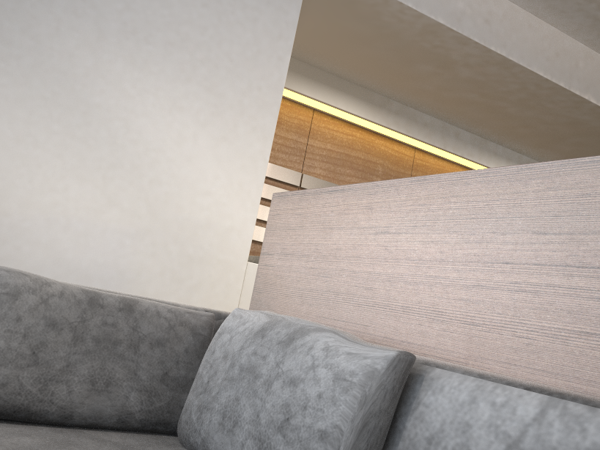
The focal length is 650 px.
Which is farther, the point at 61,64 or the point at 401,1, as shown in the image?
the point at 401,1

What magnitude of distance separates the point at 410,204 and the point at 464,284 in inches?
10.2

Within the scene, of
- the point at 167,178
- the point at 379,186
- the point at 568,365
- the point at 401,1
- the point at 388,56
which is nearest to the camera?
the point at 568,365

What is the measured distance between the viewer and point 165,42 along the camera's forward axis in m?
2.42

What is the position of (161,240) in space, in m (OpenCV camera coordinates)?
(-0.51, 0.06, 2.41)

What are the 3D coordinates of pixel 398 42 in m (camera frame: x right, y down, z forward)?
(0.54, -1.00, 3.46)

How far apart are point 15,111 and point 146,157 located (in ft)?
1.53

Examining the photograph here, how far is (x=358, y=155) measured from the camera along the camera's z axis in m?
4.46

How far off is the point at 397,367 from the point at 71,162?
5.17ft

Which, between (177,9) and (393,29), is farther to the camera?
(393,29)

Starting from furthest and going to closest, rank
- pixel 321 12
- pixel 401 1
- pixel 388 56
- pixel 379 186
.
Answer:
pixel 388 56
pixel 321 12
pixel 401 1
pixel 379 186

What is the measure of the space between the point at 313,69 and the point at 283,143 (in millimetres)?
506

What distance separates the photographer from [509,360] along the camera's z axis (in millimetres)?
1139

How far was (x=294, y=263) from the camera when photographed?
6.03ft

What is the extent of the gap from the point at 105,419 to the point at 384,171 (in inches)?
134

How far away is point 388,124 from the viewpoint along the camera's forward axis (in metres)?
4.36

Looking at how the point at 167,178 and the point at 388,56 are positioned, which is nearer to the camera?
the point at 167,178

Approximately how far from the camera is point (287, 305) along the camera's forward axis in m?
1.81

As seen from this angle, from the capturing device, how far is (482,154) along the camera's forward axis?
482cm

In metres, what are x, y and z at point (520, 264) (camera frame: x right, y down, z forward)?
(0.39, 0.07, 1.16)

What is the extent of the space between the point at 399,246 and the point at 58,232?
1.29 m

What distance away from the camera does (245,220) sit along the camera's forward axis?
2.58 meters

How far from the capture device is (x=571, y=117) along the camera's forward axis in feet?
13.3
